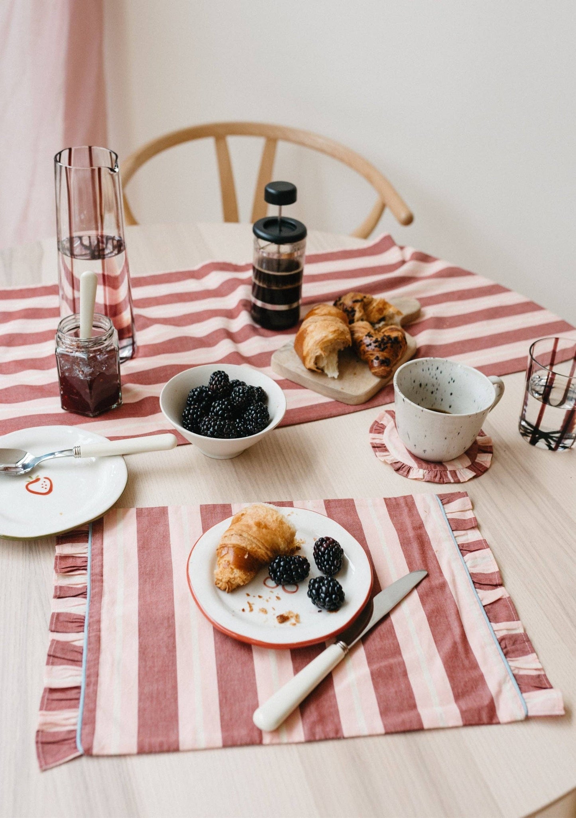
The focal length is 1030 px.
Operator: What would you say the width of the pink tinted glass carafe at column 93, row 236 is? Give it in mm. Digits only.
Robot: 81
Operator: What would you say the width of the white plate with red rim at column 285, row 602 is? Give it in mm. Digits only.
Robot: 169
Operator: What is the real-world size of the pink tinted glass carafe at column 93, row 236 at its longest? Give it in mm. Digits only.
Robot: 271
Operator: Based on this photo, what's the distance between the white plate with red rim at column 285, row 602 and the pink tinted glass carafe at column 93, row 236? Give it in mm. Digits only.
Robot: 561
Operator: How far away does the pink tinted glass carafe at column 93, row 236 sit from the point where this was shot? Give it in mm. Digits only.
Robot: 1296
